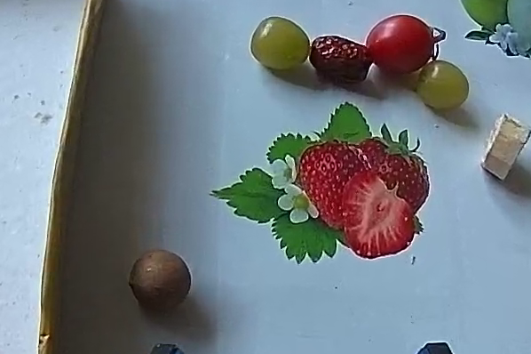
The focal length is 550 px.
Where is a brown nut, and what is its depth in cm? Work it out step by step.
Pixel: (160, 280)
Edges: (144, 253), (177, 308)
Apparent size = √((177 - 144)² + (308 - 253)²) = 64 px
True size ≈ 2.2 cm
Distance = focal length × true size / apparent size = 550 × 2.2 / 64 = 18.9 cm
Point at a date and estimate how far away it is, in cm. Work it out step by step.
Pixel: (341, 57)
Edges: (309, 52), (370, 69)
Apparent size = √((370 - 309)² + (69 - 52)²) = 63 px
True size ≈ 2.9 cm
Distance = focal length × true size / apparent size = 550 × 2.9 / 63 = 25.3 cm
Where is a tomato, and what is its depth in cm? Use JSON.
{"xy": [400, 42], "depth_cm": 24.6}
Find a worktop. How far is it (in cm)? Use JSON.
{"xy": [504, 325], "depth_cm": 22.1}
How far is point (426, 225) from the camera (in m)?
0.234
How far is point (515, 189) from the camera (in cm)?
25.4
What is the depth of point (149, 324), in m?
0.190
